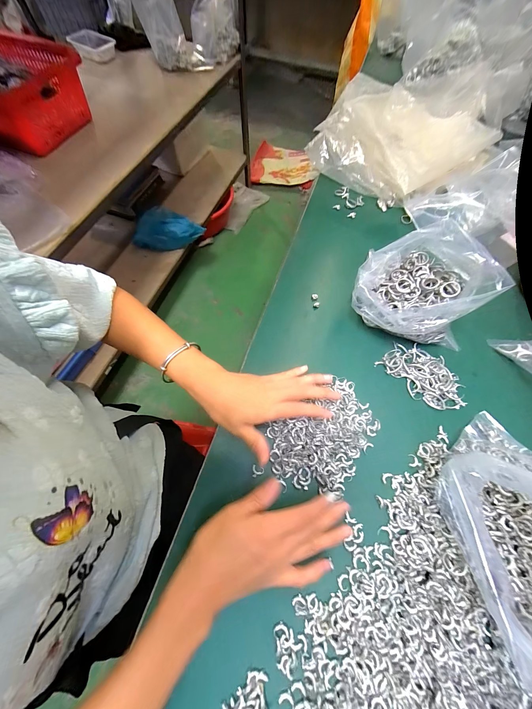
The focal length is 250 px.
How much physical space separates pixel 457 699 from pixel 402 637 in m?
0.057

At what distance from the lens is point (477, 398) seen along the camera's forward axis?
1.152 feet

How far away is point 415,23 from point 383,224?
696mm

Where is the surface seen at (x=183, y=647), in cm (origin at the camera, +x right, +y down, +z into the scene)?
(-6.3, 22.5, 19.2)

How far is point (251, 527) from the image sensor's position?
22.8 cm

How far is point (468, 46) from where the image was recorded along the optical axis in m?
0.593

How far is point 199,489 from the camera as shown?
1.017ft

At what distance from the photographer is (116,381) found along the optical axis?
1032 mm

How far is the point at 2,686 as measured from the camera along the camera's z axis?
0.148m

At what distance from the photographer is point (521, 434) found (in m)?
0.335

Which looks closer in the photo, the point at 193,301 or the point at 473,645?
the point at 473,645

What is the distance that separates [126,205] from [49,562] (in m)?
1.324

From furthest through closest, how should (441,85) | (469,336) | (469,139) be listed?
(441,85)
(469,139)
(469,336)

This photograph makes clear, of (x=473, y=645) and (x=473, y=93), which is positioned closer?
(x=473, y=645)

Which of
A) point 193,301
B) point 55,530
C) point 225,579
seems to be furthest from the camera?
point 193,301

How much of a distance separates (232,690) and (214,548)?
0.132 metres

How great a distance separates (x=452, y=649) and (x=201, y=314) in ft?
4.099

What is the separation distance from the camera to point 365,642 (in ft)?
0.779

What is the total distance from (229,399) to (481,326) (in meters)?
0.406

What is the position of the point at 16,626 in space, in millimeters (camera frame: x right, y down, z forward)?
(-151, 164, 151)

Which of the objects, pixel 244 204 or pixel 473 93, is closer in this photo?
pixel 473 93

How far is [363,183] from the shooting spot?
19.00 inches

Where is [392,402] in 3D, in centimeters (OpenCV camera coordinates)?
(17.3, 6.5, 34.3)
